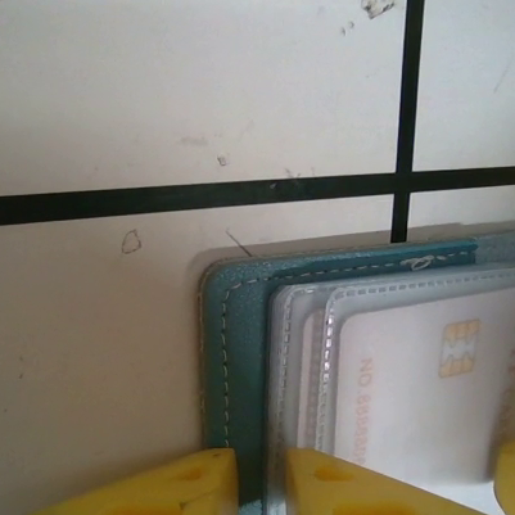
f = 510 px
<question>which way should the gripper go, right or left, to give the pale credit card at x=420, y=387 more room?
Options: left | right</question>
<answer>left</answer>
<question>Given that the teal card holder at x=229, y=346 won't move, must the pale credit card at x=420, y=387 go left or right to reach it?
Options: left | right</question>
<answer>left</answer>
